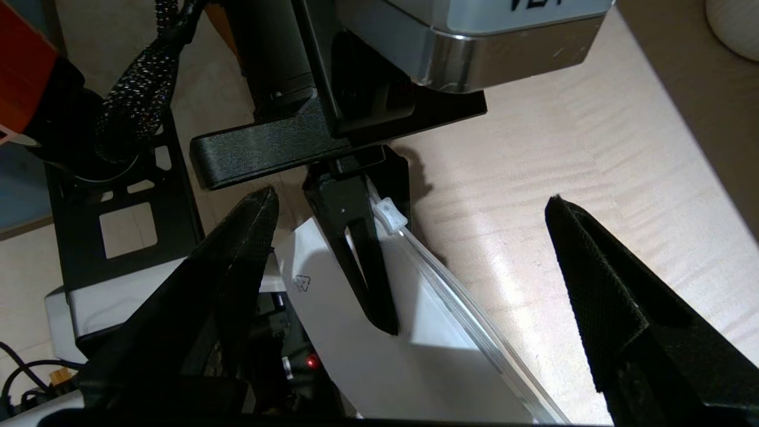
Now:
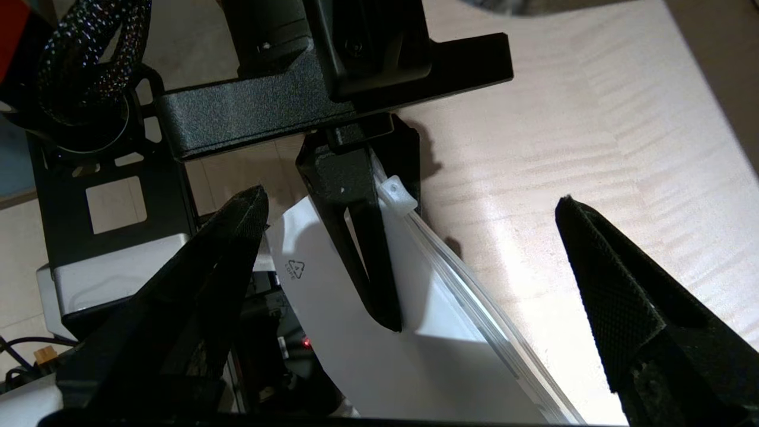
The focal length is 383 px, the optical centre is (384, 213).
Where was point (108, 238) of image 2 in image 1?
[121, 261]
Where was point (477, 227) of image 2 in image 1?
[469, 242]
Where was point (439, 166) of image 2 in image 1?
[430, 187]
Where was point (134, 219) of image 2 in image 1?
[144, 244]
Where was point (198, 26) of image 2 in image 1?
[202, 57]
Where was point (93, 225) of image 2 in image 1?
[106, 249]
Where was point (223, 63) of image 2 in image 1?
[226, 92]
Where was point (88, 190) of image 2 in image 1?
[101, 216]
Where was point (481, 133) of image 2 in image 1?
[470, 156]
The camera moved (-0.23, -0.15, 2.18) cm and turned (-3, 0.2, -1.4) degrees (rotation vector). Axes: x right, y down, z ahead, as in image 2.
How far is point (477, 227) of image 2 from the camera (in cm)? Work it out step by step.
Match in image 1: (469, 242)
Lens distortion: small
Without the rotation = (469, 242) rotated by (3, -0.2, 1.4) degrees = (467, 224)
Shift in x = 467 - 477 = -10 px
Pixels from centre = 467 - 384 = 83 px
Depth = (focal length × move right - pixels from centre × move ahead) / shift = (383 × (-0.23) - 83 × 2.18) / (-10) = (-88.09 - 180.94) / (-10) = -269.03 / (-10) = 26.9 cm
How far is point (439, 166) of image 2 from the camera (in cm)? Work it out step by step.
Match in image 1: (430, 187)
Lens distortion: small
Without the rotation = (430, 187) rotated by (3, -0.2, 1.4) degrees = (430, 168)
Shift in x = 430 - 439 = -9 px, too small to triangulate
Estimated depth ≈ 27.1 cm
